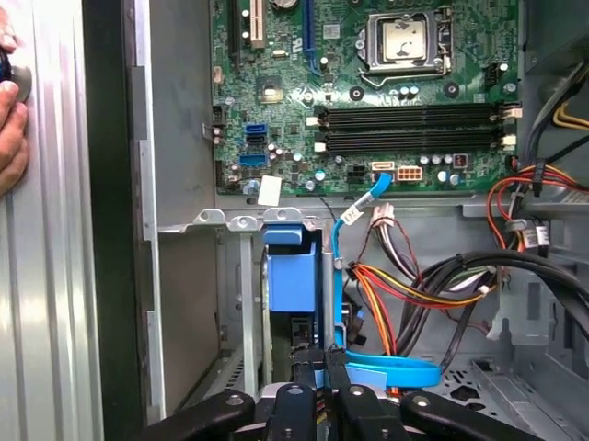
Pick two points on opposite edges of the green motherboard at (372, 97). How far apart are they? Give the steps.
Real size ~ 24.7 cm
Endpoints: (213, 97), (517, 97)
Apparent size = 517 - 213 = 304 px
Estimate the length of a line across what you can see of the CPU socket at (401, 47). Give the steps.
Real size ~ 7.5 cm
Endpoints: (358, 52), (452, 43)
Apparent size = sqrt((452 - 358)**2 + (52 - 43)**2) = 94 px
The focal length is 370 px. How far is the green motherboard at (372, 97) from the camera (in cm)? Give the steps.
Distance from the camera = focal length * real size / apparent size = 370 * 24.7 / 304 = 30.1 cm
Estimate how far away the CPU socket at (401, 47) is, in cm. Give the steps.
Distance from the camera = focal length * real size / apparent size = 370 * 7.5 / 94 = 29.5 cm
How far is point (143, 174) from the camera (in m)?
0.162
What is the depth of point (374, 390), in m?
0.118
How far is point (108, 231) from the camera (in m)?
0.159
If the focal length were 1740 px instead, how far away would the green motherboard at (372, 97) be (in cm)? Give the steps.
Distance from the camera = focal length * real size / apparent size = 1740 * 24.7 / 304 = 141.4 cm
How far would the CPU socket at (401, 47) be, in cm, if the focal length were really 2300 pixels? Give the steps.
Distance from the camera = focal length * real size / apparent size = 2300 * 7.5 / 94 = 183.5 cm
